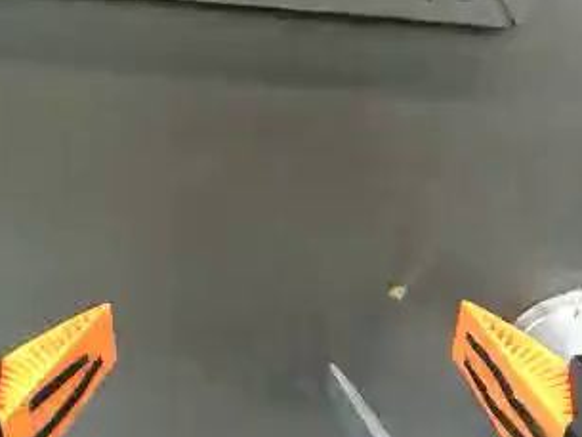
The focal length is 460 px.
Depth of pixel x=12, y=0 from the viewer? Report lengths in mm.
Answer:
166 mm
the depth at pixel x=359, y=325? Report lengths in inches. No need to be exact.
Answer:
8 in
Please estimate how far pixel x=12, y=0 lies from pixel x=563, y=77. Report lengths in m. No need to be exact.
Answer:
0.21 m
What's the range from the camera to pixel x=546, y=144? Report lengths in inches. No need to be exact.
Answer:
7 in
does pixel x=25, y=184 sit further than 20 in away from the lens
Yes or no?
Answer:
no
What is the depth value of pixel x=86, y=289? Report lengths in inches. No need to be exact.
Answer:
8 in
